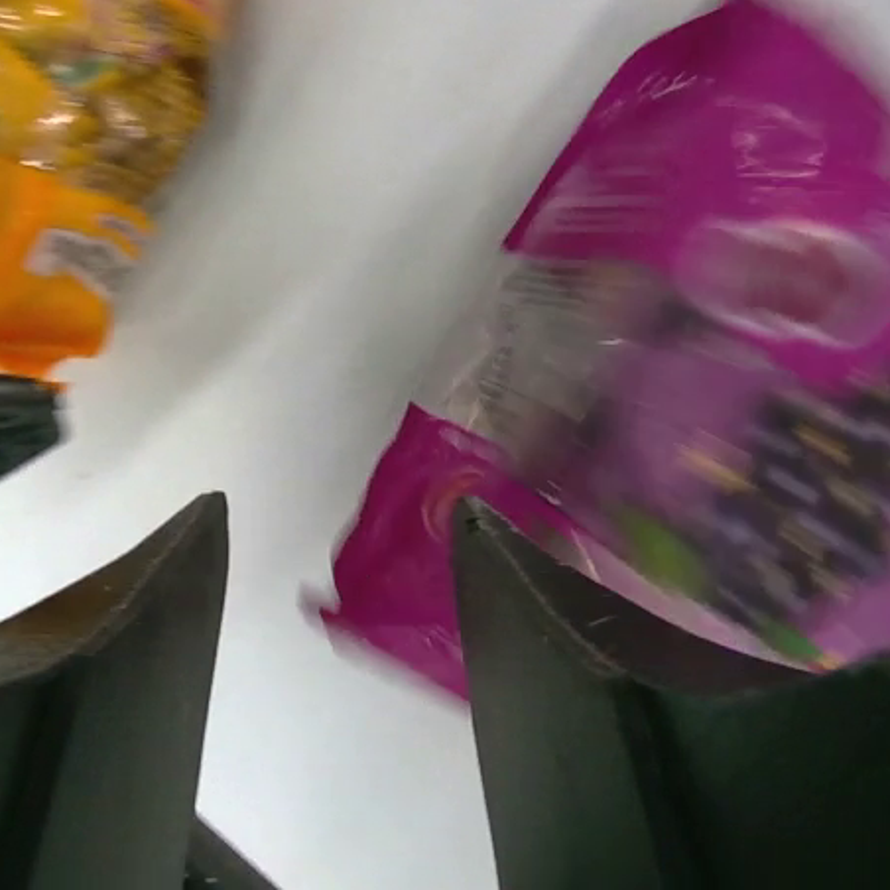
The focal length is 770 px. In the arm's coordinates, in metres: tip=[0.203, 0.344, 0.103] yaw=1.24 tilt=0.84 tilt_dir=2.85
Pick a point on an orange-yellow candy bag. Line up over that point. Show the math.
Orange-yellow candy bag: at (52, 107)
Spot straight below the gripper: (353, 463)
Gap right in the picture ≈ -0.068 m
Gap up in the picture ≈ 0.089 m
Picture right, in the arm's axes = (cos(yaw), sin(yaw)) = (cos(1.24), sin(1.24)) = (0.325, 0.946)
Picture up, in the arm's axes = (-sin(yaw), cos(yaw)) = (-0.946, 0.325)
Move = gap right × picture right + gap up × picture up = -0.068 × (0.325, 0.946) + 0.089 × (-0.946, 0.325) = (-0.106, -0.035) m
Goal = tip + move = (0.203, 0.344) + (-0.106, -0.035) = (0.097, 0.309) m
Length of the move = √((-0.106)² + (-0.035)²) = 0.112 m
Lined up before moving (within 0.02 m)? 0.112 ≥ 0.02, so no
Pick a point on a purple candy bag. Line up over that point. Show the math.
Purple candy bag: at (699, 388)
Spot straight below the gripper: (353, 463)
Gap right in the picture ≈ 0.081 m
Gap up in the picture ≈ 0.023 m
Picture right, in the arm's axes = (cos(yaw), sin(yaw)) = (cos(1.24), sin(1.24)) = (0.325, 0.946)
Picture up, in the arm's axes = (-sin(yaw), cos(yaw)) = (-0.946, 0.325)
Move = gap right × picture right + gap up × picture up = 0.081 × (0.325, 0.946) + 0.023 × (-0.946, 0.325) = (0.005, 0.084) m
Goal = tip + move = (0.203, 0.344) + (0.005, 0.084) = (0.208, 0.428) m
Length of the move = √(0.005² + 0.084²) = 0.084 m
Lined up before moving (within 0.02 m)? 0.084 ≥ 0.02, so no
